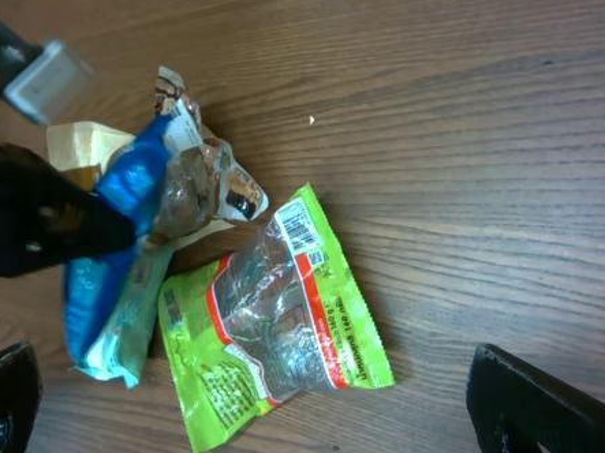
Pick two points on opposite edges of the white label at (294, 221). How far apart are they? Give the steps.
Real span ≈ 3.8 cm
Edge pixels: (287, 204), (308, 251)
Apparent span = √((308 - 287)² + (251 - 204)²) = 51 px
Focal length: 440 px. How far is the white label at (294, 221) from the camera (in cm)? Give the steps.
Distance = focal length × real span / apparent span = 440 × 3.8 / 51 = 32.8 cm
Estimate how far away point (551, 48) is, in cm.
29.3
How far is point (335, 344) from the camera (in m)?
0.283
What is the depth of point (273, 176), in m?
0.382
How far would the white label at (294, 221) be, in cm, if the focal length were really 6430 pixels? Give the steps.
Distance = focal length × real span / apparent span = 6430 × 3.8 / 51 = 479.1 cm
